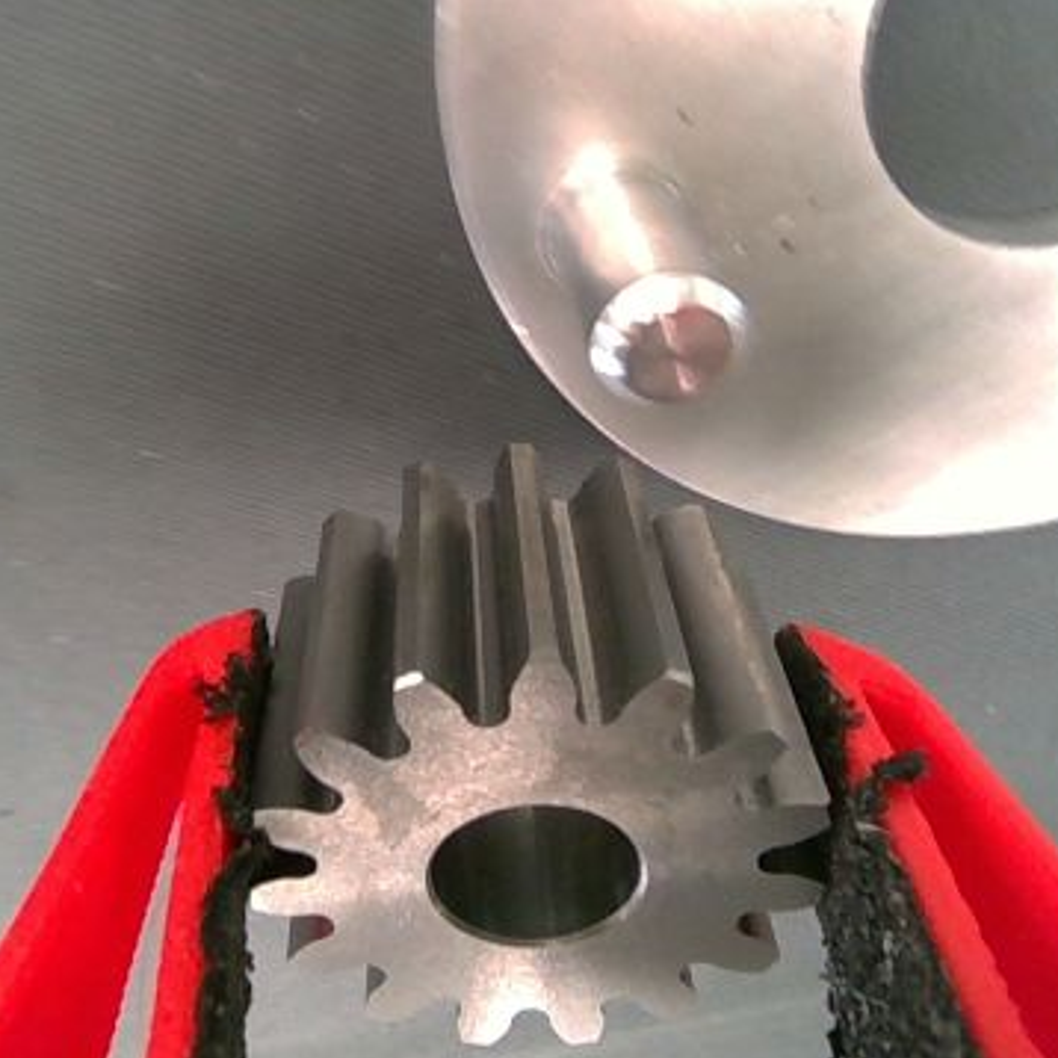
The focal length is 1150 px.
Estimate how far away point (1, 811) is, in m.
0.18
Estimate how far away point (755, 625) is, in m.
0.08
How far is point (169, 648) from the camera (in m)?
0.09
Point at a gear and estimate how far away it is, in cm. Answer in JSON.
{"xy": [533, 763], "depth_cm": 7.6}
